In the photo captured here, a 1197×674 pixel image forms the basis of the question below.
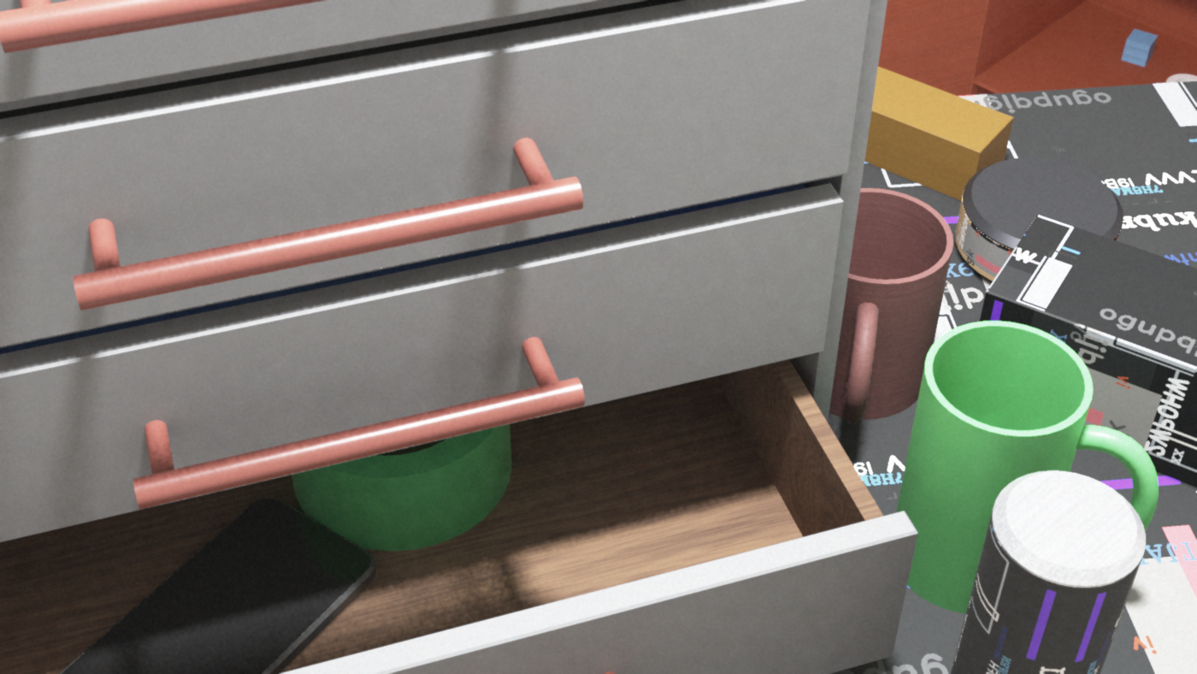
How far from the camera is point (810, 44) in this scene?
1.821 ft

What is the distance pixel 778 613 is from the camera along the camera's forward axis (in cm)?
61.6

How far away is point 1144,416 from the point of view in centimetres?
73.8

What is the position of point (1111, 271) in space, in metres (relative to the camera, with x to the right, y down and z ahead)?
(0.244, -0.031, 0.755)

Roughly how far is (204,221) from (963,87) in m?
1.503

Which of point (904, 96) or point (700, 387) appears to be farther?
point (904, 96)

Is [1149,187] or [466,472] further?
[1149,187]

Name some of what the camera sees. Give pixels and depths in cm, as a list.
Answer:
- block (933,134): 89.3 cm

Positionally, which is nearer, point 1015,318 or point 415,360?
point 415,360

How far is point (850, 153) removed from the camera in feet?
2.006

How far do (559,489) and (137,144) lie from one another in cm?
29.6

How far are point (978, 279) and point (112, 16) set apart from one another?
0.548m

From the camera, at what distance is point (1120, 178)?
924 mm

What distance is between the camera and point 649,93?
54.7cm

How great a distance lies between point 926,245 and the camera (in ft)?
2.529

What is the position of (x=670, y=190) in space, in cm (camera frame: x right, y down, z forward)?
(2.6, -5.4, 57.9)

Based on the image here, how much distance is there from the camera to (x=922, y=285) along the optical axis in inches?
28.59

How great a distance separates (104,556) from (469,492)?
0.164 meters
